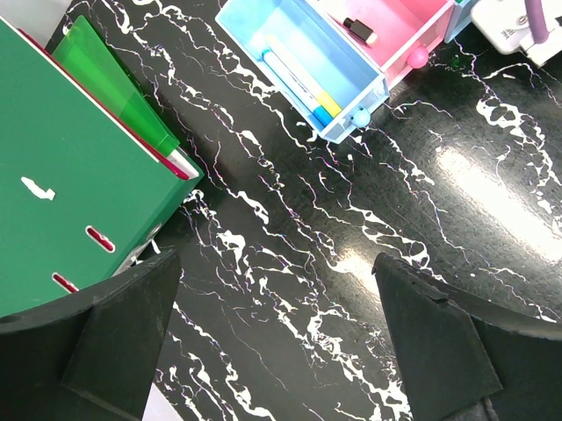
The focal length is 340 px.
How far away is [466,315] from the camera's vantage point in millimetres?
80

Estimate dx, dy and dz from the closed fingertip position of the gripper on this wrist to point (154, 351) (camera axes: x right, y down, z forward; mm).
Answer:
(-44, 30, -28)

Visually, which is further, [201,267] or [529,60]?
[201,267]

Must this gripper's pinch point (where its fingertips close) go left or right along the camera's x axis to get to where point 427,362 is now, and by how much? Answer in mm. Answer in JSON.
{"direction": "right", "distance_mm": 44}

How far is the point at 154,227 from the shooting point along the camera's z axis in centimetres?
40.6

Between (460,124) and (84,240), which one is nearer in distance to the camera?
(460,124)

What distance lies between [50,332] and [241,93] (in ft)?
1.27

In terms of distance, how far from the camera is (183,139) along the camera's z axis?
1.451ft

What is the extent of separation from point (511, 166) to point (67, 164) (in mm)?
466

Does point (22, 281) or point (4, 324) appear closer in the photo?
point (4, 324)

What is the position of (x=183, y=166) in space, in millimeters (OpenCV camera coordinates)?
(-125, -61, 436)

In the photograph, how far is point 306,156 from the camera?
39.4 cm

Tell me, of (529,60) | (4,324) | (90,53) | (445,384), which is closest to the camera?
(4,324)

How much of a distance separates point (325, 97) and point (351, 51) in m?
0.06

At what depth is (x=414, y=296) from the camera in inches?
4.26

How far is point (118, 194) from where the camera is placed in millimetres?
375

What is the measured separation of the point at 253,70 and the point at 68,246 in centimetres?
30.1

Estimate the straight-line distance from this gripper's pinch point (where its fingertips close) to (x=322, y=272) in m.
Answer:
0.26

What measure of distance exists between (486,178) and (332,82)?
187 millimetres

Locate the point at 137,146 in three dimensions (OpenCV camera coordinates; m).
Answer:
(-0.153, -0.071, 0.361)

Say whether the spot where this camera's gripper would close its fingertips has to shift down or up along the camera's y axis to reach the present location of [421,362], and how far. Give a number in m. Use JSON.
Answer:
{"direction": "down", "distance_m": 0.026}

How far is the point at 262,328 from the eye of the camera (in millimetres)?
425

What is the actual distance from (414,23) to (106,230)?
39.9 centimetres

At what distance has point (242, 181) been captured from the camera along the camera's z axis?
0.42m

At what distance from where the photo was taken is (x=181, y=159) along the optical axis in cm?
43.8

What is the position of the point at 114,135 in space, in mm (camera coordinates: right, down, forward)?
(-179, -83, 362)

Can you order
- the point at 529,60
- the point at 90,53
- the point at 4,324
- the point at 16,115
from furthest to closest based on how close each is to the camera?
the point at 90,53, the point at 16,115, the point at 529,60, the point at 4,324
